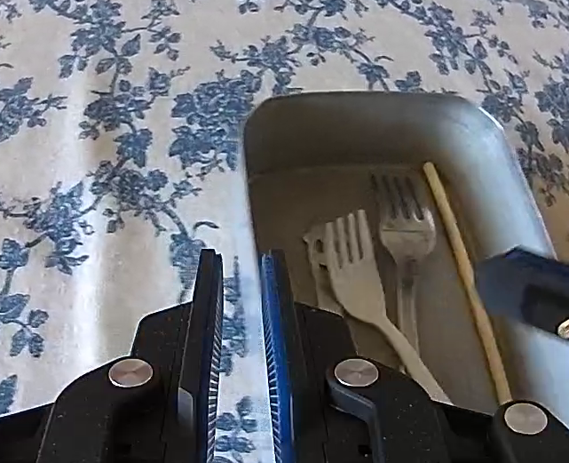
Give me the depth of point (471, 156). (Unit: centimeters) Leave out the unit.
25.6
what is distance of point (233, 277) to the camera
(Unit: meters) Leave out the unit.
0.239
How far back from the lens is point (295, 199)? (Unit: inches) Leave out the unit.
10.3
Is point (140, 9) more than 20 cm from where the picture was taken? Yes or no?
Yes
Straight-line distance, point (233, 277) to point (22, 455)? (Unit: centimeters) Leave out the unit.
16.9
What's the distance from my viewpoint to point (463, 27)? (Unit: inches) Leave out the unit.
14.1
